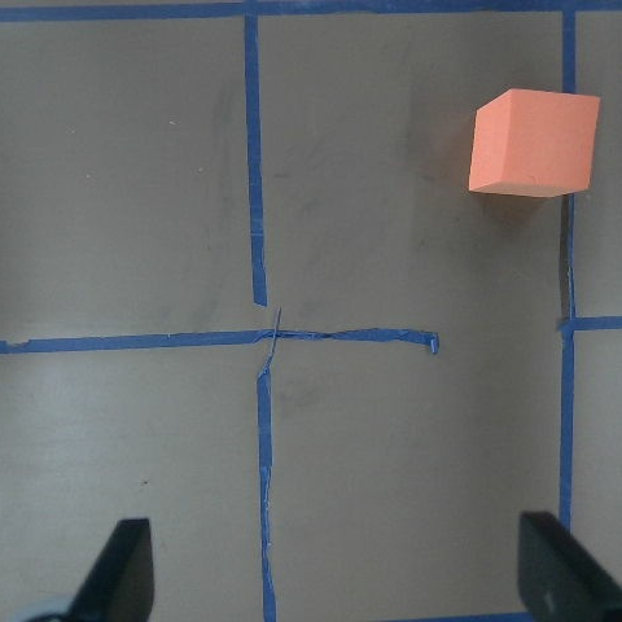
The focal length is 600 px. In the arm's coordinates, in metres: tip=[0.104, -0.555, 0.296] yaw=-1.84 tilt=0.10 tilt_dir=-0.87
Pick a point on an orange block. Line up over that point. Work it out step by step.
Orange block: pixel (533, 135)
Going straight down, the gripper lands at: (285, 380)
Offset right in the picture ~ 0.160 m
Offset up in the picture ~ 0.162 m
Picture right, in the arm's axes = (cos(yaw), sin(yaw)) = (cos(-1.84), sin(-1.84)) = (-0.266, -0.964)
Picture up, in the arm's axes = (-sin(yaw), cos(yaw)) = (0.964, -0.266)
Move = offset right * picture right + offset up * picture up = 0.160 * (-0.266, -0.964) + 0.162 * (0.964, -0.266) = (0.114, -0.197) m
New position = tip + move = (0.104, -0.555) + (0.114, -0.197) = (0.218, -0.752) m
Distance to move = sqrt(0.114**2 + (-0.197)**2) = 0.228 m
Lined up to begin with (within 0.02 m)? 0.228 >= 0.02, so no
